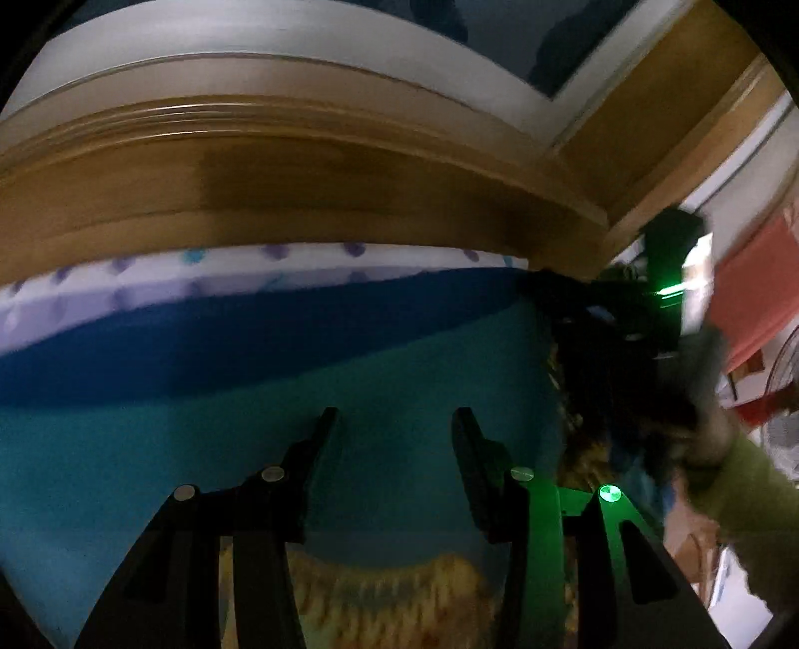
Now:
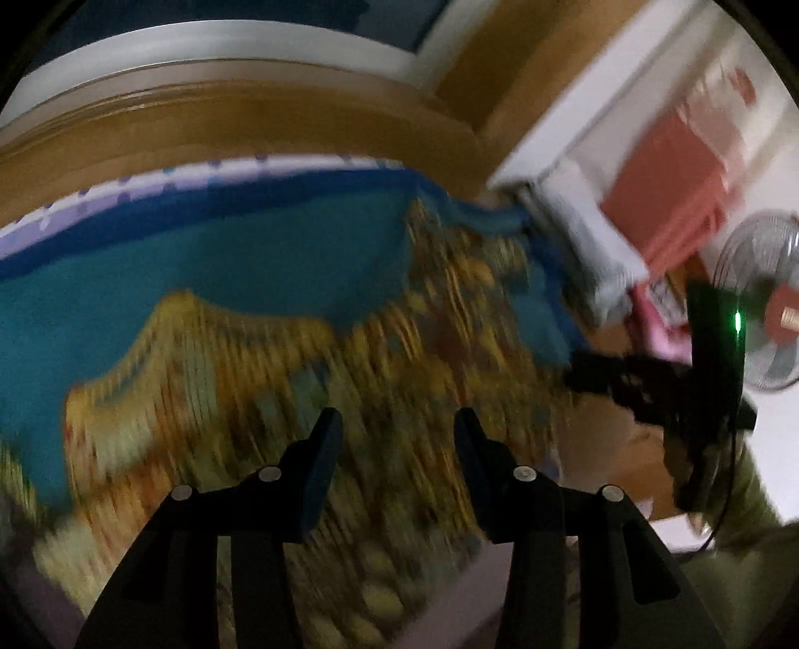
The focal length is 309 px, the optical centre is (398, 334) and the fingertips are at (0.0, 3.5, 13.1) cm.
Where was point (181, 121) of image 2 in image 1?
[222, 168]
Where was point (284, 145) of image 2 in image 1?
[379, 223]
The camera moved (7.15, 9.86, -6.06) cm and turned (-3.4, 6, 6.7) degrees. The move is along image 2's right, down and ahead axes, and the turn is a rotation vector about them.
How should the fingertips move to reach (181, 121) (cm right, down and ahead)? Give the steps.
Match in image 1: (222, 168)
Lens distortion: too large to triangulate
Estimated depth ≈ 14.9 cm
Right of the camera ≈ -16.7 cm
Down from the camera ≈ -16.5 cm
Offset = (right, down, depth) − fingertips = (-16.7, -16.5, 14.9) − (0.0, 3.5, 13.1) = (-16.7, -20.0, 1.8) cm
If I closed now, would that point be between the fingertips? no
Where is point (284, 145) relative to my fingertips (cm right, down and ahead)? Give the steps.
Match in image 1: (379, 223)
Lens distortion: too large to triangulate
Estimated depth ≈ 22.4 cm
Right of the camera ≈ -10.1 cm
Down from the camera ≈ -16.9 cm
Offset = (right, down, depth) − fingertips = (-10.1, -16.9, 22.4) − (0.0, 3.5, 13.1) = (-10.1, -20.4, 9.3) cm
If I closed now, would that point be between the fingertips? no
